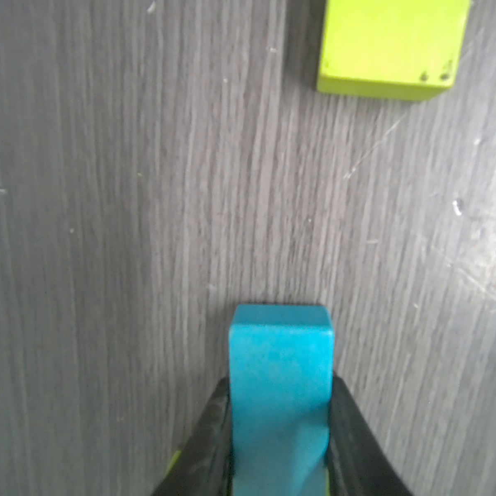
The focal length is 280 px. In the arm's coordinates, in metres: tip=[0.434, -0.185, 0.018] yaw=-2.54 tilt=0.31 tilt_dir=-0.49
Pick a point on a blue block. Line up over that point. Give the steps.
Blue block: at (281, 336)
Spot straight below the gripper: (275, 396)
Error right in the picture: about 0.004 m
Error up in the picture: about 0.031 m
Picture right, in the arm's axes = (cos(yaw), sin(yaw)) = (cos(-2.54), sin(-2.54)) = (-0.824, -0.566)
Picture up, in the arm's axes = (-sin(yaw), cos(yaw)) = (0.566, -0.824)
Move = error right * picture right + error up * picture up = 0.004 * (-0.824, -0.566) + 0.031 * (0.566, -0.824) = (0.014, -0.028) m
Goal = tip + move = (0.434, -0.185) + (0.014, -0.028) = (0.448, -0.213) m
Length of the move = sqrt(0.014^2 + (-0.028)^2) = 0.031 m
Lined up to begin with (within 0.02 m)? 0.031 >= 0.02, so no
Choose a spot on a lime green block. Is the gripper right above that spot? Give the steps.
Lime green block: at (391, 45)
Spot straight below the gripper: (275, 396)
Error right in the picture: about 0.027 m
Error up in the picture: about 0.093 m
Picture right, in the arm's axes = (cos(yaw), sin(yaw)) = (cos(-2.54), sin(-2.54)) = (-0.824, -0.566)
Picture up, in the arm's axes = (-sin(yaw), cos(yaw)) = (0.566, -0.824)
Move = error right * picture right + error up * picture up = 0.027 * (-0.824, -0.566) + 0.093 * (0.566, -0.824) = (0.030, -0.092) m
Goal = tip + move = (0.434, -0.185) + (0.030, -0.092) = (0.464, -0.277) m
Length of the move = sqrt(0.030^2 + (-0.092)^2) = 0.097 m
Lined up (within 0.02 m)? 0.097 >= 0.02, so no
